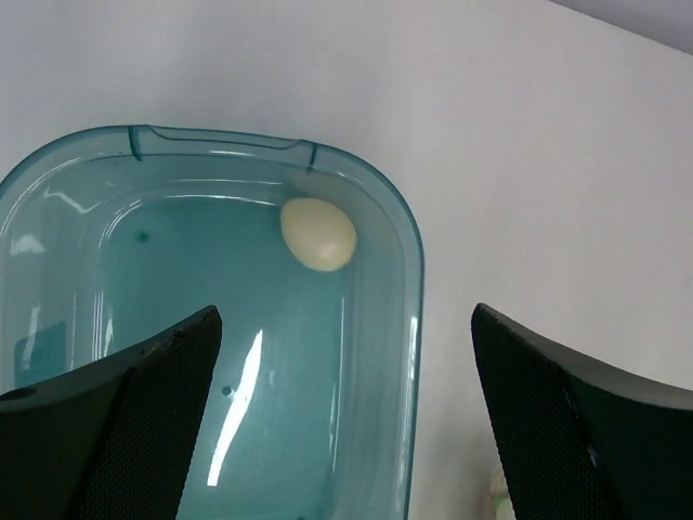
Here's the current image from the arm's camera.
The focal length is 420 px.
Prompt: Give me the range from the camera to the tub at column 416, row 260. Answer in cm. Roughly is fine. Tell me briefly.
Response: Approximately 36 cm.

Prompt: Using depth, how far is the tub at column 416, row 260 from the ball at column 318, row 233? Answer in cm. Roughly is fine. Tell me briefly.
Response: I get 10 cm.

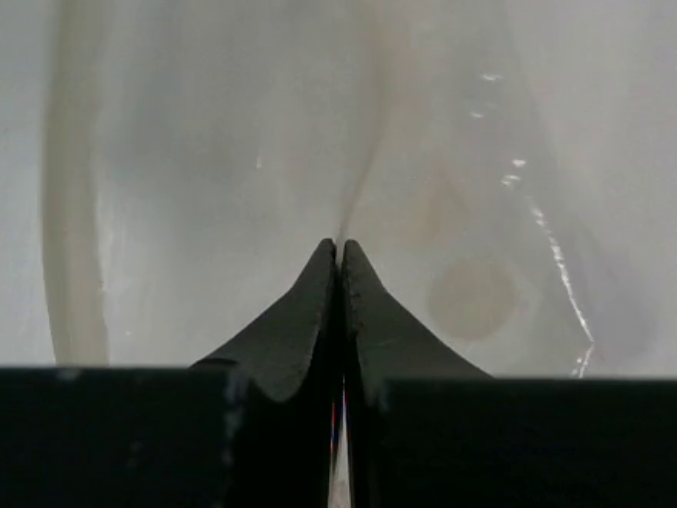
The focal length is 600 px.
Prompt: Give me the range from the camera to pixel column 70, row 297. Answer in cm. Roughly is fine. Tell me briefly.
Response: Approximately 29 cm.

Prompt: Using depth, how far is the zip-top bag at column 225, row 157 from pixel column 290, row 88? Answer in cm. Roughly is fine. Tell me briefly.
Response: I get 5 cm.

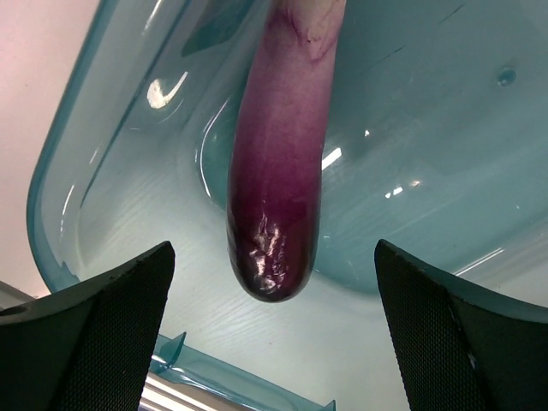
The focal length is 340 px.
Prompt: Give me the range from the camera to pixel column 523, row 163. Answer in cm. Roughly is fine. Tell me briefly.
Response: Approximately 18 cm.

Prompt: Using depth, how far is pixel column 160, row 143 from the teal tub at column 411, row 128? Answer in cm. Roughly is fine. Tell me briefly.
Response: I get 13 cm.

